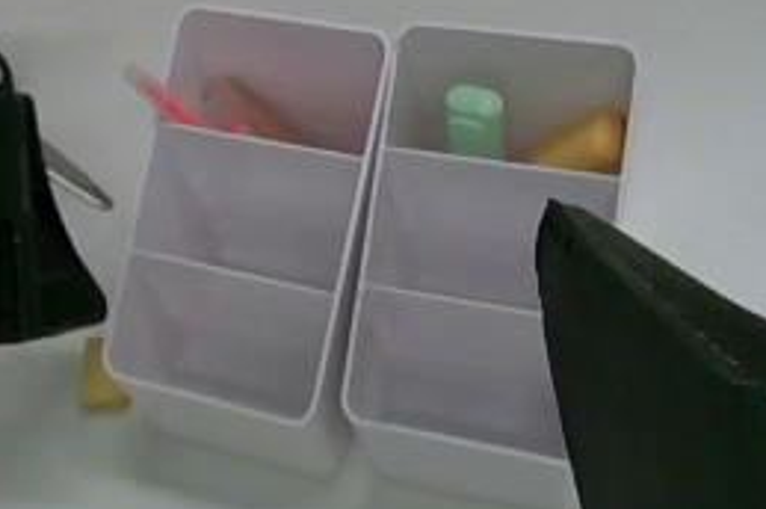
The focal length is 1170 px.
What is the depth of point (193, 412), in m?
0.487
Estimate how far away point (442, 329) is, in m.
0.464
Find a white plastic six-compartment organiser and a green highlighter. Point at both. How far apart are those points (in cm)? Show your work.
White plastic six-compartment organiser: at (229, 344), depth ≈ 52.4 cm
Green highlighter: at (471, 108), depth ≈ 46.1 cm
Offset in the image plane ≈ 14.6 cm
Depth offset = 52.4 - 46.1 = 6.3 cm
Total distance = √(offset in the image plane² + depth offset²) = √(14.6² + 6.3²) = 15.9 cm
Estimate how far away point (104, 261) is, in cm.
59.6
